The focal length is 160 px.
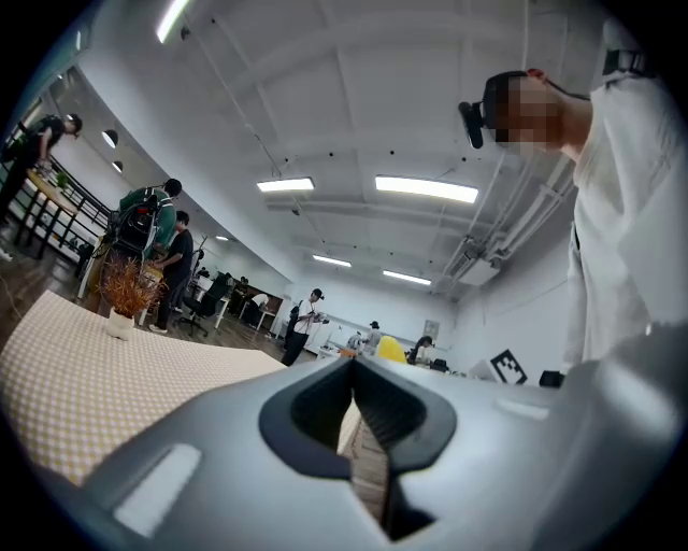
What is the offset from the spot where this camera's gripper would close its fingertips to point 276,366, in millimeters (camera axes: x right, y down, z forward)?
(-454, 522, 779)

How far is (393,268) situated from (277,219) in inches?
147.48

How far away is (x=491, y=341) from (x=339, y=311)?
157.22 inches

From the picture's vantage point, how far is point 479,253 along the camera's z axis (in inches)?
98.71

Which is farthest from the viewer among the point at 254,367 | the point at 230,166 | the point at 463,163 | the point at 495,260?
the point at 230,166

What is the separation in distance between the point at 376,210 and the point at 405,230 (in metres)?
0.779

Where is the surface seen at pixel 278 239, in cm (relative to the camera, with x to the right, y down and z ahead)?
(-219.5, -112.2, 485.2)

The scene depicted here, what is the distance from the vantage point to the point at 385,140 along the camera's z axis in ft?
6.397

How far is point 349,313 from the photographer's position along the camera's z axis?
4.940 metres

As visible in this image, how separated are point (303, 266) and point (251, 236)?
7.214ft

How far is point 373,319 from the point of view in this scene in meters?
4.800

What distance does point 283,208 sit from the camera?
389.7 centimetres

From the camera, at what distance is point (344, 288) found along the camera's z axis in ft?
17.172

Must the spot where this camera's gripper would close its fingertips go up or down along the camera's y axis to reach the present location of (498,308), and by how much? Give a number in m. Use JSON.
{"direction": "down", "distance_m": 0.581}

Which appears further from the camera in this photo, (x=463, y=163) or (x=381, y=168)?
(x=381, y=168)

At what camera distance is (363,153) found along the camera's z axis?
224.8 centimetres

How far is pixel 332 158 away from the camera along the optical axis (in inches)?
98.60

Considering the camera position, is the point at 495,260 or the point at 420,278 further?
the point at 420,278

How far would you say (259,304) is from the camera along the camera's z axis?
4.765 metres

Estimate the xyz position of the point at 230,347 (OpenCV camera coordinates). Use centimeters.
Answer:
(-215.9, 133.2, 245.1)

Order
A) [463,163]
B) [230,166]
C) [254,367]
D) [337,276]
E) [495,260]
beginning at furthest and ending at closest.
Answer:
1. [337,276]
2. [230,166]
3. [495,260]
4. [463,163]
5. [254,367]

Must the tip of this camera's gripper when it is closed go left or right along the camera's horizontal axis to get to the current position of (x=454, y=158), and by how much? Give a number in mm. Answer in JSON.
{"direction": "right", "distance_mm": 1518}

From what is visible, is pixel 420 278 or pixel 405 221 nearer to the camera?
pixel 405 221

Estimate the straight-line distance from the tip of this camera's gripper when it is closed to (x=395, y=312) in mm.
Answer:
4998

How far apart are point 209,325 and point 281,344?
6.586 ft

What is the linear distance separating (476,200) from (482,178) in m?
0.437

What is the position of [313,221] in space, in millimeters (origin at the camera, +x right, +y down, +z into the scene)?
(-919, -1420, 4117)
